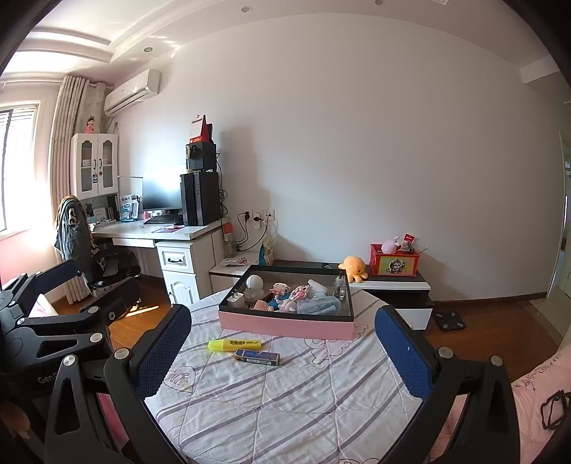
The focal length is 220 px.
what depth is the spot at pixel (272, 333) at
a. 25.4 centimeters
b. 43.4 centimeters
b.
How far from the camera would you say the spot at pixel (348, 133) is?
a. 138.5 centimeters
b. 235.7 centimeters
a.
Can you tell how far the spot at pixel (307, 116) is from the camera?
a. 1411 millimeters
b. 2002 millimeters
a.
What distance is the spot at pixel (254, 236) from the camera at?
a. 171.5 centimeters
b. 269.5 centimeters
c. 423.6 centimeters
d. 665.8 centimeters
a.
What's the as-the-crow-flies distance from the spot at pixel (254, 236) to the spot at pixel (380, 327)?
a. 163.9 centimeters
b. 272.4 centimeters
a.
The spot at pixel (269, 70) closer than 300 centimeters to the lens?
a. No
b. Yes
b.
